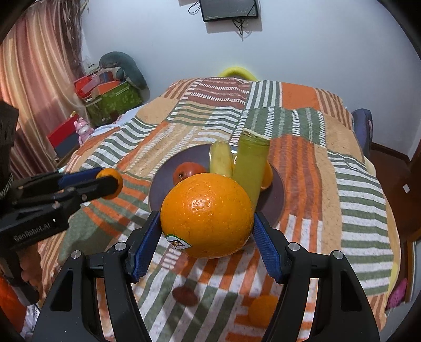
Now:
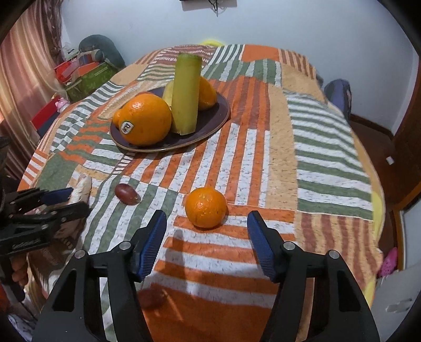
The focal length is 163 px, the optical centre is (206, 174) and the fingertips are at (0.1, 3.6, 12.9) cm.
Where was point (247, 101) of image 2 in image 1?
[299, 174]
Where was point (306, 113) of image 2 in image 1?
[352, 189]
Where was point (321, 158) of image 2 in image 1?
[361, 246]
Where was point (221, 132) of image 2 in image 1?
[280, 226]
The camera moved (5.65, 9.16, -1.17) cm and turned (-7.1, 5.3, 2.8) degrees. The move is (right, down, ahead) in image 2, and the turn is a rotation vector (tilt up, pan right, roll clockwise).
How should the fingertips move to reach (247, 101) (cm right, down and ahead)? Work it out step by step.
Match in image 1: (299, 174)
Lens distortion: too large to triangulate
Depth ≈ 24.9 cm
Right of the camera ≈ 7.1 cm
Down from the camera ≈ -12.3 cm
Offset = (right, down, depth) - fingertips = (7.1, -12.3, 24.9) - (0.1, 3.6, 12.9) = (7.0, -15.9, 12.0) cm
Would closing now pinch that exact spot? no
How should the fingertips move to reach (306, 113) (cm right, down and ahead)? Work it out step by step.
Match in image 1: (352, 189)
Lens distortion: too large to triangulate
Depth ≈ 22.2 cm
Right of the camera ≈ 16.9 cm
Down from the camera ≈ -10.2 cm
Offset = (right, down, depth) - fingertips = (16.9, -10.2, 22.2) - (0.1, 3.6, 12.9) = (16.8, -13.8, 9.3) cm
Would closing now pinch that exact spot? no
